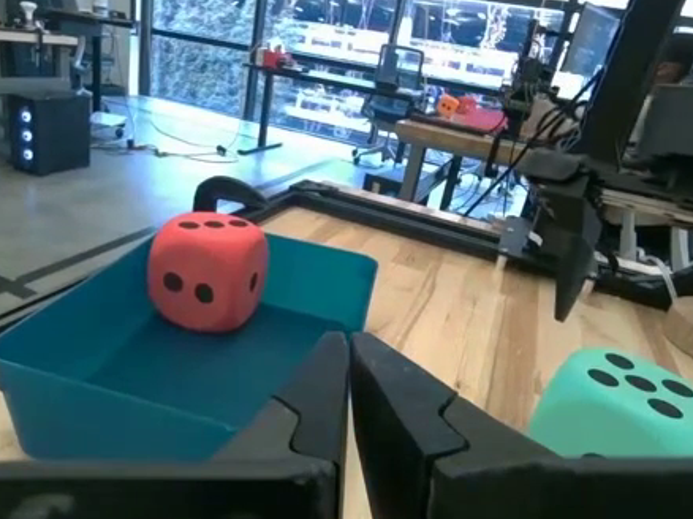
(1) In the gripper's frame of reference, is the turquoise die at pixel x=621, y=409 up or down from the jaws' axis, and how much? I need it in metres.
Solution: Down 0.115 m.
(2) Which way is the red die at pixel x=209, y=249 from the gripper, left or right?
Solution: Left.
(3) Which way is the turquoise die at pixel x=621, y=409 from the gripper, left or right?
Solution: Right.
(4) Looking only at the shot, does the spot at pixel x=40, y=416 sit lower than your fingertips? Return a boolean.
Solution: True.
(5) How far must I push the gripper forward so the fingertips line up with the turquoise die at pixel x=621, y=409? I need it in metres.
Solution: 0.139 m.
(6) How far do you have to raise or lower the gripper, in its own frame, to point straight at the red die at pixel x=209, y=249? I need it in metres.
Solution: Down 0.069 m.
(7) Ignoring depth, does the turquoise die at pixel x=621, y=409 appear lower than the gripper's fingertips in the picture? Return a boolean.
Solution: True.
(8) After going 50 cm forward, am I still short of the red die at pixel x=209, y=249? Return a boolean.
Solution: False
